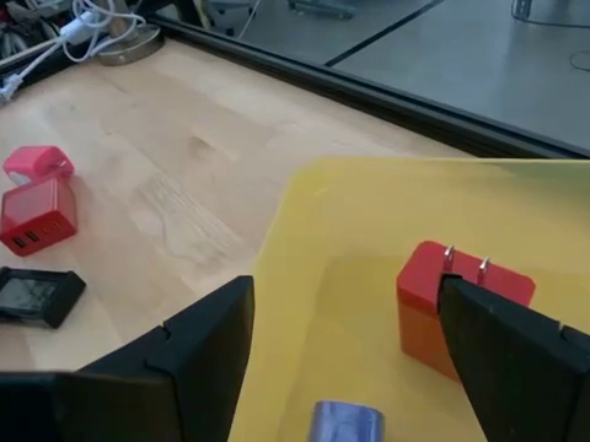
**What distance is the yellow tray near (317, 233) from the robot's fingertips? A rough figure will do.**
Around 11 centimeters to the yellow tray near (317, 233).

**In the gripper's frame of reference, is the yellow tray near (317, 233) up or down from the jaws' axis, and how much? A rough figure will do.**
Go 3 centimeters down.

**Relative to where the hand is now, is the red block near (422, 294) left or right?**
Right, as far as I can tell.

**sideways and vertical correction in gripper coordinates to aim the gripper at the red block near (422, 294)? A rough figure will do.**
Move 3 centimeters right and 2 centimeters down.

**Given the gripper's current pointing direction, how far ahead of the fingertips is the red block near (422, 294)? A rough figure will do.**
Something like 4 centimeters.

